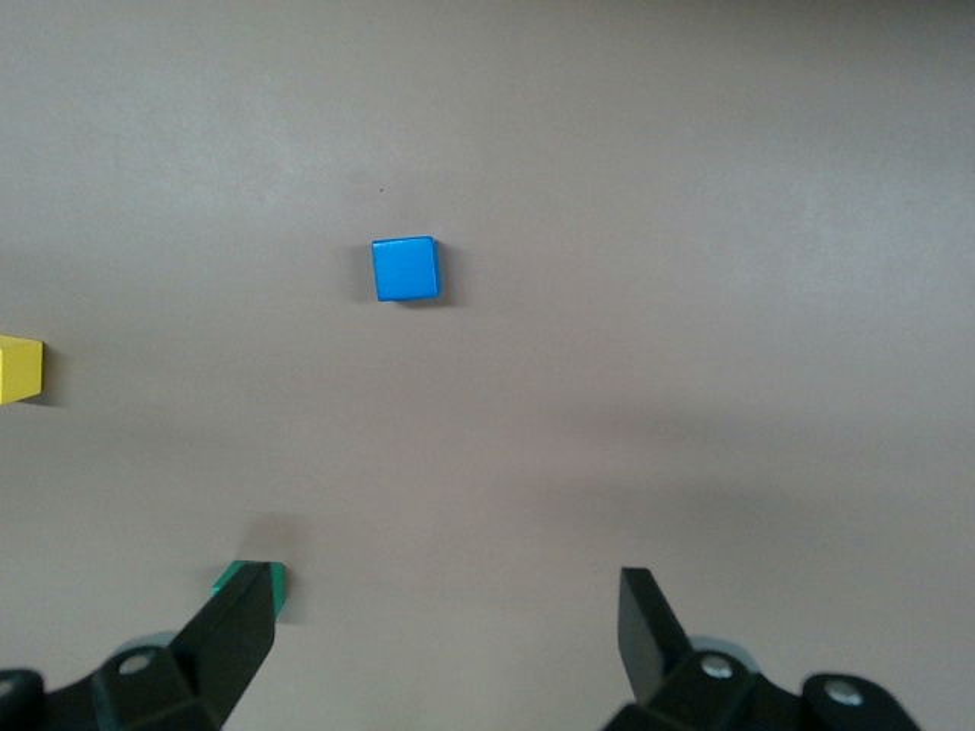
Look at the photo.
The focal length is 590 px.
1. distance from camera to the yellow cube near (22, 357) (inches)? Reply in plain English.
The camera sees the yellow cube near (22, 357) at a depth of 20.2 in.
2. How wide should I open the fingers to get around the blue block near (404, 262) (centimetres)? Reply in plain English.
The width of the blue block near (404, 262) is 5.1 cm.
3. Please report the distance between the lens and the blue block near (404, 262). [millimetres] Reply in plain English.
The blue block near (404, 262) sits 478 mm from the camera.
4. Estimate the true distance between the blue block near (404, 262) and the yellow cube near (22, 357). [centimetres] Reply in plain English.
The straight-line distance between the blue block near (404, 262) and the yellow cube near (22, 357) is 35.2 cm.
